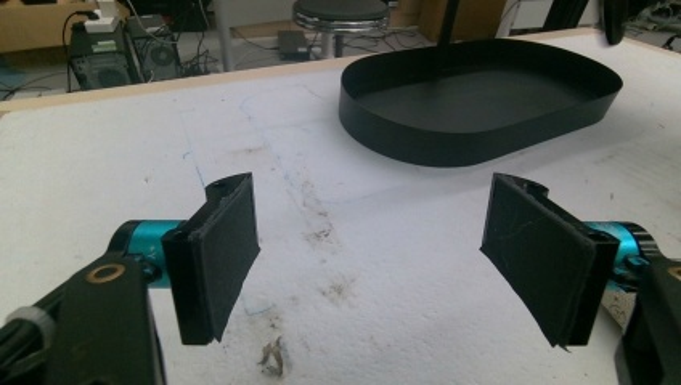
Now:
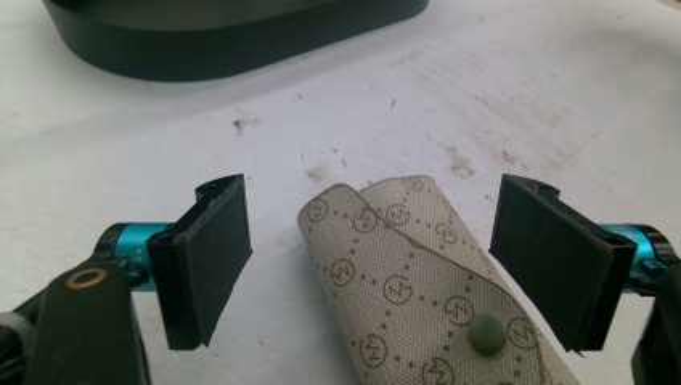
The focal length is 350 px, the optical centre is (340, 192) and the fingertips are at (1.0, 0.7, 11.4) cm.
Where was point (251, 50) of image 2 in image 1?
[491, 147]
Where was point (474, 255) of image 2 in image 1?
out of view
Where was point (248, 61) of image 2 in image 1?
[486, 155]
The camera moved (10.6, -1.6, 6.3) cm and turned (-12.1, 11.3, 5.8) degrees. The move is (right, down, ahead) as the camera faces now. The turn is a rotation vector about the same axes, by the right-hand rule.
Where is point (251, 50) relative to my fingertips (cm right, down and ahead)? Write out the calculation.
Match in image 1: (491, 147)
Lens distortion: small
Corrected for the turn = (491, 147) rotated by (12.1, -11.3, -5.8) degrees = (411, 62)
Shift in x = 411 - 251 = 160 px
Pixels from centre = 411 - 340 = 71 px
Depth = (focal length · move right - pixels from centre · move ahead) / shift = (350 · 10.6 - 71 · 6.3) / 160 = (3710 - 447.3) / 160 = 3262.7 / 160 = 20.4 cm
Right of the camera = (x - centre x) · depth / focal length = (251 - 340) · 20.4 / 350 = -5.2 cm
Down from the camera = (y - centre y) · depth / focal length = (50 - 192) · 20.4 / 350 = -8.3 cm
From the fingertips = (right, down, depth) - fingertips = (-5.2, -8.3, 20.4) - (1.0, 0.7, 11.4) = (-6.2, -9.0, 9.0) cm
Between the fingers? no
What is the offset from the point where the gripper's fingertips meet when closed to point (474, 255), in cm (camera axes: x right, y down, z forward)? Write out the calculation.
Match in image 1: out of view, so can't triangulate
Depth ≈ 11.0 cm
Right of the camera = (x - centre x) · depth / focal length = (474 - 340) · 11.0 / 350 = 4.2 cm
Down from the camera = (y - centre y) · depth / focal length = (255 - 192) · 11.0 / 350 = 2.0 cm
From the fingertips = (right, down, depth) - fingertips = (4.2, 2.0, 11.0) - (1.0, 0.7, 11.4) = (3.2, 1.3, -0.4) cm
Between the fingers? maybe
